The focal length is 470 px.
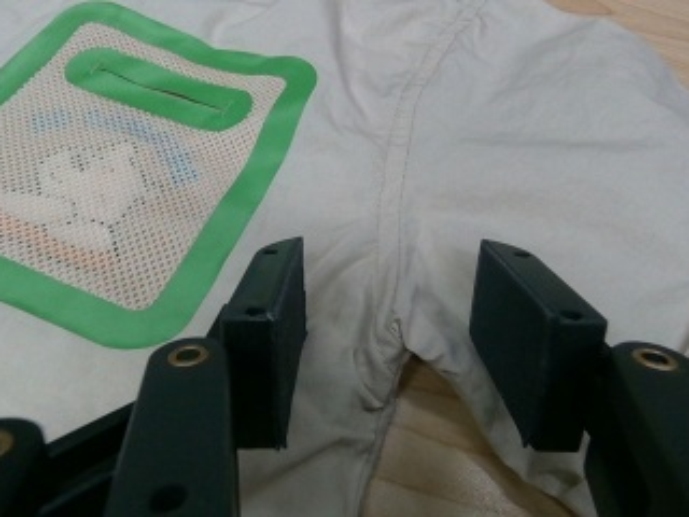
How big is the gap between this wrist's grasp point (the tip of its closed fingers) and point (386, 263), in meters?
0.006

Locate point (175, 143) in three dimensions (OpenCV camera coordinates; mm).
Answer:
(-47, -32, 131)

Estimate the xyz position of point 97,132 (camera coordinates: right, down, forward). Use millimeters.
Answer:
(-69, -35, 131)

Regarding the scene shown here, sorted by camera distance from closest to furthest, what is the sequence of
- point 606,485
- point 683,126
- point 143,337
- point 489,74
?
point 606,485, point 143,337, point 683,126, point 489,74

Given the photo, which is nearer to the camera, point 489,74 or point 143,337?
point 143,337

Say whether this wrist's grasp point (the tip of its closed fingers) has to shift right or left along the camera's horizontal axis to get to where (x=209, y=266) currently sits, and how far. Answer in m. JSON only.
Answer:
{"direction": "left", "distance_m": 0.041}

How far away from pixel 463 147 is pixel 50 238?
0.366 ft

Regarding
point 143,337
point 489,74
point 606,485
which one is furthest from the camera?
point 489,74

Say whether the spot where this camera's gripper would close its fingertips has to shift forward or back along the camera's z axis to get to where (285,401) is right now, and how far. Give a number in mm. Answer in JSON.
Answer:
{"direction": "back", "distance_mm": 37}

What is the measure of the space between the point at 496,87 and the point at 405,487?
12.3 cm

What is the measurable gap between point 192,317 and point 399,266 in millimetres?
50

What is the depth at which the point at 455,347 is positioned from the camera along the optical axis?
96 mm

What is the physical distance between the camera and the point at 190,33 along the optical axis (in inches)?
6.13

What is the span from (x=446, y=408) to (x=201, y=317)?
58 mm

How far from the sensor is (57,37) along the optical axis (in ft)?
0.489

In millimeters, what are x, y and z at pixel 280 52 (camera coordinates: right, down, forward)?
(-21, -68, 153)

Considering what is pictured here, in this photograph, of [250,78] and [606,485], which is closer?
[606,485]

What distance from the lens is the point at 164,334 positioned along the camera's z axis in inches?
4.03

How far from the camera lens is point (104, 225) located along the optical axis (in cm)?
11.5

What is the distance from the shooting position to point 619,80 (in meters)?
0.144

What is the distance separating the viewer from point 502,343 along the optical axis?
0.263 feet

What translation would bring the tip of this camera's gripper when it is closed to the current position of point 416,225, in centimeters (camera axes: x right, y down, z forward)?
(1.0, -1.5, 0.8)

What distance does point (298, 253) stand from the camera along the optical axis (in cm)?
9.1

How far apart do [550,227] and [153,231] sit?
9.4 cm

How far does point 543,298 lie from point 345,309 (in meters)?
0.044

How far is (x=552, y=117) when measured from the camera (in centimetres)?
14.2
